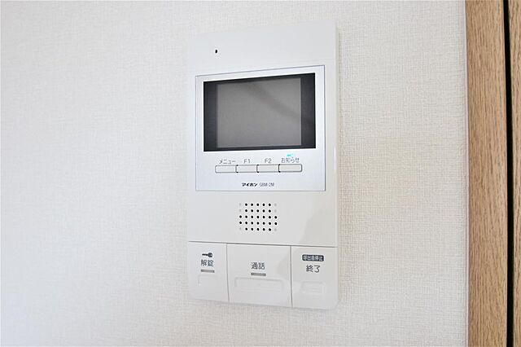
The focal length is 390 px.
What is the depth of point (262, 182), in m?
0.317
